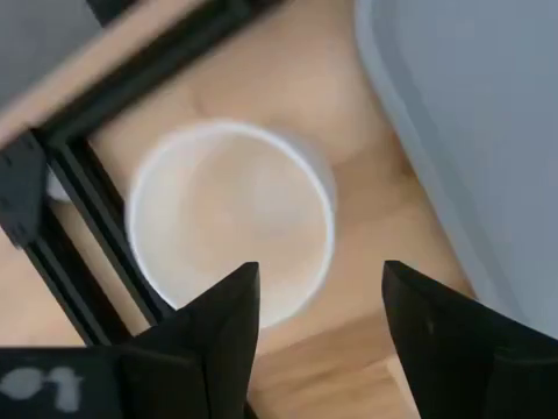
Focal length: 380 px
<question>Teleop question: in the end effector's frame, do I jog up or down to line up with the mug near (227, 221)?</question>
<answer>Down.</answer>
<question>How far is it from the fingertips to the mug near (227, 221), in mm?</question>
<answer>About 148 millimeters.</answer>
